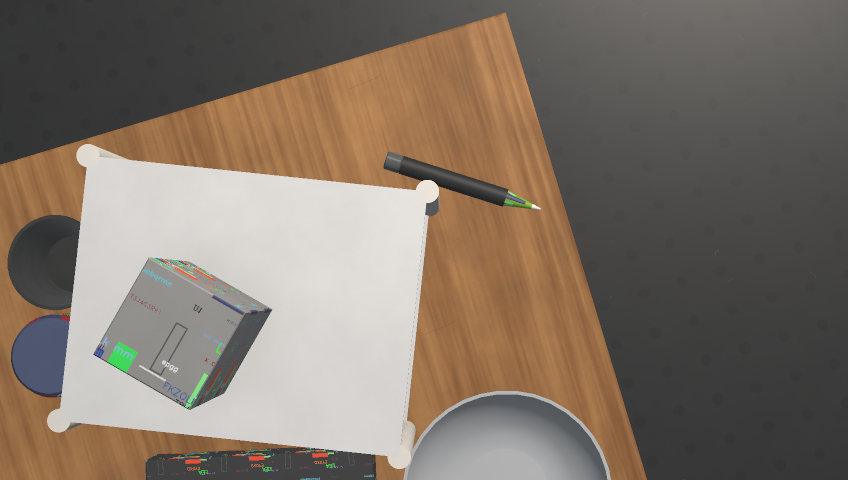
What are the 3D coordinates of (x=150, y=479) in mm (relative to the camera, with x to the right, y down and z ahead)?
(-235, 205, 1687)

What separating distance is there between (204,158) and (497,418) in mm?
350

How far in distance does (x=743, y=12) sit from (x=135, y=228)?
1157mm

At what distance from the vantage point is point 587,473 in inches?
68.08

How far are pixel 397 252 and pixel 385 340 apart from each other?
2.63 inches

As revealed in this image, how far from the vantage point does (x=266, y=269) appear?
4.858 ft

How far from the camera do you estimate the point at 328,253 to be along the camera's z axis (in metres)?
1.48

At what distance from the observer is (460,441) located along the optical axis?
5.716 ft

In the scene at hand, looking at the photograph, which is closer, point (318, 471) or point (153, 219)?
point (153, 219)

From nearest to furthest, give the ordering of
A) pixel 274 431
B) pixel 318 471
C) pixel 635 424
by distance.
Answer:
pixel 274 431 < pixel 318 471 < pixel 635 424

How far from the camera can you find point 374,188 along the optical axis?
1.48 m

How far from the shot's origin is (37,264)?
173.1 centimetres

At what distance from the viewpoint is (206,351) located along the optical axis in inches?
50.16

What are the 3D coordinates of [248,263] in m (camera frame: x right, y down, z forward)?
(-0.132, 0.018, 1.481)

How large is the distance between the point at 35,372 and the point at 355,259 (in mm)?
344

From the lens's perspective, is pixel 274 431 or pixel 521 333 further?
pixel 521 333

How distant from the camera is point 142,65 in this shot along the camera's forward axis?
2.43 meters

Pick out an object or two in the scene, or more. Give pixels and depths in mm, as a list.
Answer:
- box (182, 331): 1274 mm
- cup (45, 261): 1752 mm
